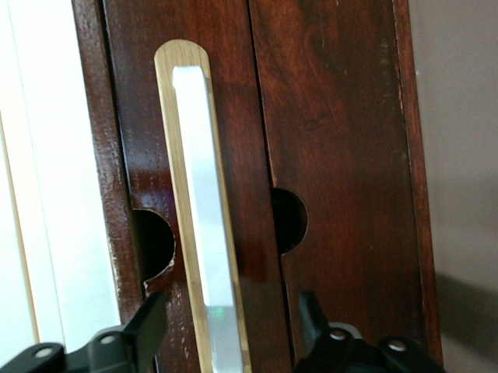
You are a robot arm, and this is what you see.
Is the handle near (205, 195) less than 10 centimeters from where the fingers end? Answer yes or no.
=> Yes.
